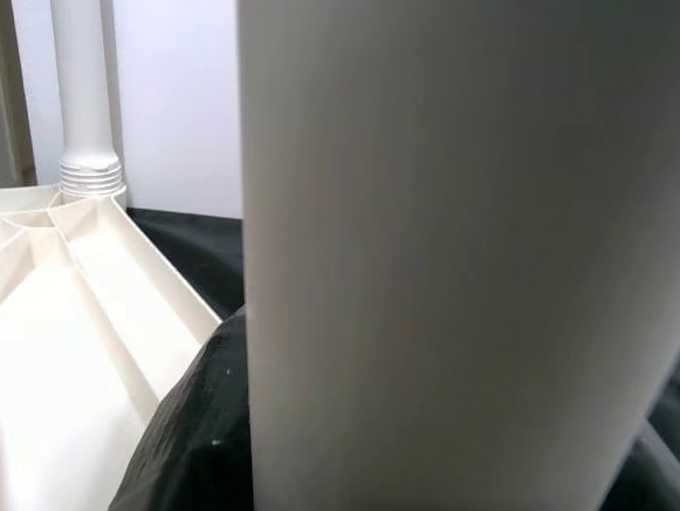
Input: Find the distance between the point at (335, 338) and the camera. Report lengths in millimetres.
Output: 58 millimetres
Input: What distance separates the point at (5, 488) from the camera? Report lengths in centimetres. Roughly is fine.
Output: 22 centimetres
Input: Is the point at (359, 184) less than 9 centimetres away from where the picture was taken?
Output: yes
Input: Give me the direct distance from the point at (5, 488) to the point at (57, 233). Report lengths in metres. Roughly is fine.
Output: 0.25 metres
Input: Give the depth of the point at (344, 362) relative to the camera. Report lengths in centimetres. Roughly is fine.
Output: 6 centimetres
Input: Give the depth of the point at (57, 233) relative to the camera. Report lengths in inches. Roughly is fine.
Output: 16 inches
